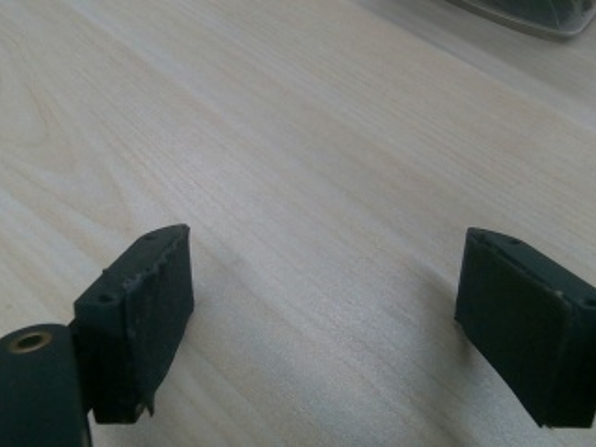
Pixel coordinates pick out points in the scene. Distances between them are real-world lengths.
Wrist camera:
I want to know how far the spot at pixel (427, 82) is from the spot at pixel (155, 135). approximately 9.8 cm
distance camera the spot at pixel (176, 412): approximately 9.2 cm
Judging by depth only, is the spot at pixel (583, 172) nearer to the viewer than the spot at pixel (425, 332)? no
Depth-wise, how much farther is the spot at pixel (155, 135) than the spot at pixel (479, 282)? approximately 4.9 cm
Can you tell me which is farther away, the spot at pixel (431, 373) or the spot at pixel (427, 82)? the spot at pixel (427, 82)
